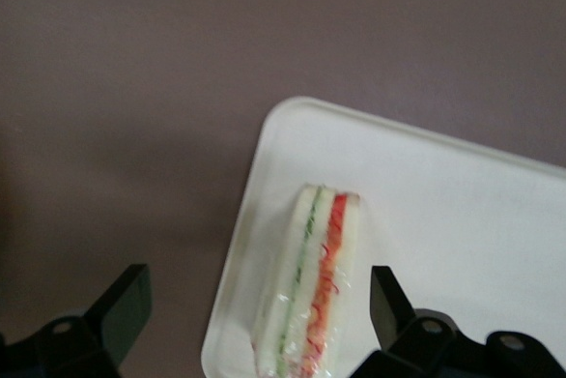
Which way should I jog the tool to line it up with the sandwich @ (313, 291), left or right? right
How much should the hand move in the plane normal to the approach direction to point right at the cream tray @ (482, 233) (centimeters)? right 17.4 and down 4.2
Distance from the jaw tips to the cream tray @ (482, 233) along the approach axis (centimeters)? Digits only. 14.5
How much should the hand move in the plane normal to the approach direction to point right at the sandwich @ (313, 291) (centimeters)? right 2.7 and down 5.0
